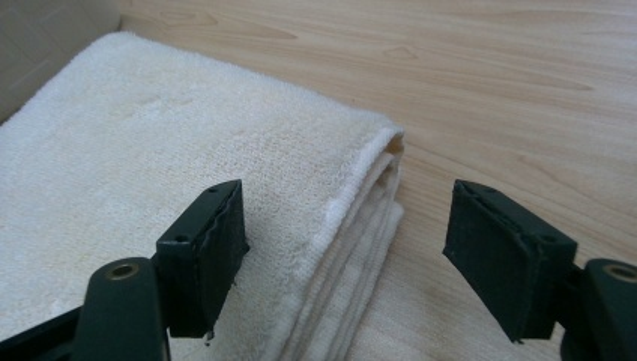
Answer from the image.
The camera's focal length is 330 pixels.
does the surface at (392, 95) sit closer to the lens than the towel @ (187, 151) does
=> No
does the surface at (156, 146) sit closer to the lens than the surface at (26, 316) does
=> No
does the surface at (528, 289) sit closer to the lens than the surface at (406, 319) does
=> Yes
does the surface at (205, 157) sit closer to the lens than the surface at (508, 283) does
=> No
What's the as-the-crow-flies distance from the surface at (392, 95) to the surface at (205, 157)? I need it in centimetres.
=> 11
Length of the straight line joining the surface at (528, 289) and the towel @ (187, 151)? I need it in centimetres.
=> 11
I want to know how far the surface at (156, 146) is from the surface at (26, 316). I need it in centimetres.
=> 6
